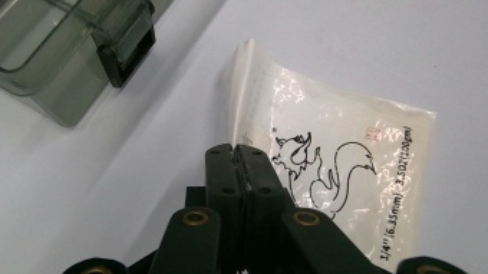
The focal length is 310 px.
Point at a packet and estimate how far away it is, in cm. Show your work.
Position in the image: (343, 139)
Endpoints: (229, 118), (419, 195)
Size in the image = √((419 − 229)² + (195 − 118)²) = 205 px
Real size ≈ 8.0 cm
Distance = focal length × real size ÷ size in the image = 310 × 8.0 ÷ 205 = 12.1 cm
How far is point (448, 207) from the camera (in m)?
0.119
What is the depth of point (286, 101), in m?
0.118
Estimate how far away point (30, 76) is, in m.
0.090
